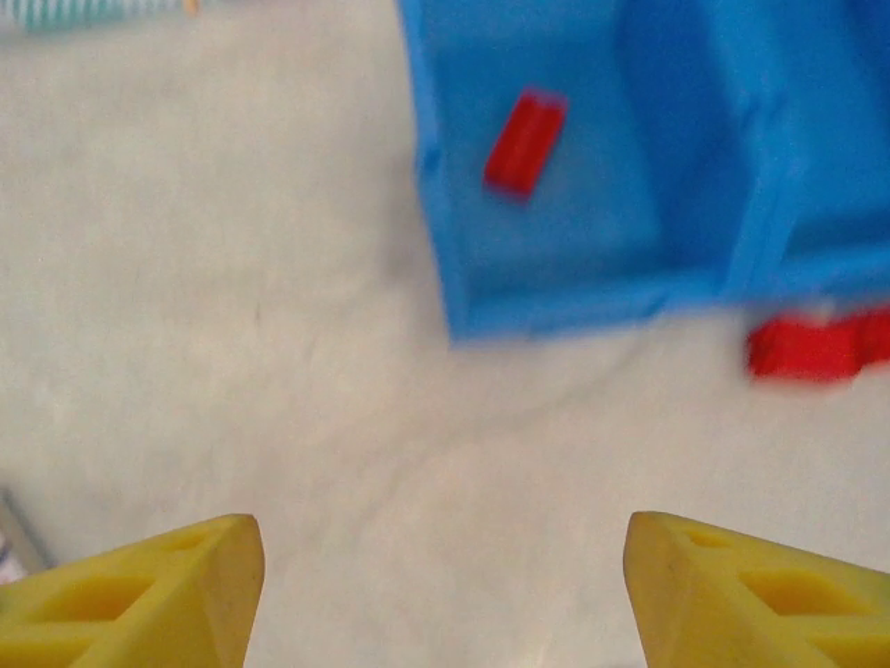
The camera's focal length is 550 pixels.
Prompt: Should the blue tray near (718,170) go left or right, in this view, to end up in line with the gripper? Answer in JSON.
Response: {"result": "left"}

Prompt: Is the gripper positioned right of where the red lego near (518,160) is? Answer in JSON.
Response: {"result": false}

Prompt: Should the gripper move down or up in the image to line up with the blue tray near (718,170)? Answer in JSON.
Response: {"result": "up"}

